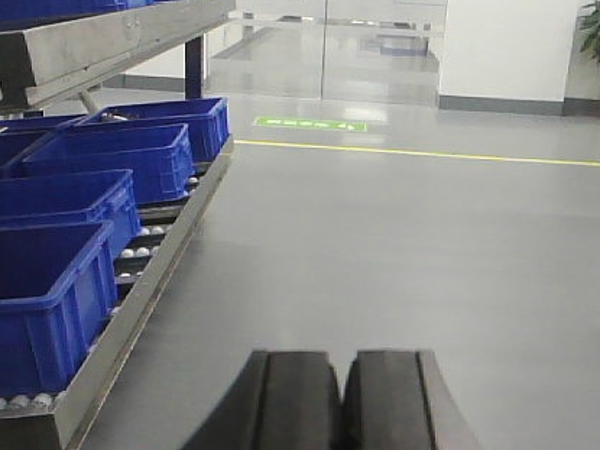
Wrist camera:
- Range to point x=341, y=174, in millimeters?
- Approximately 3646 mm
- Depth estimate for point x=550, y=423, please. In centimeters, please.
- Approximately 170.4 cm
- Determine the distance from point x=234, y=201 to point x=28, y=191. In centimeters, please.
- Approximately 146.5 cm
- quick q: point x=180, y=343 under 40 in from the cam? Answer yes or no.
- No
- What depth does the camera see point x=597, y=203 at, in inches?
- Approximately 132.0 in
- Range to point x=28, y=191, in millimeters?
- Approximately 1753 mm
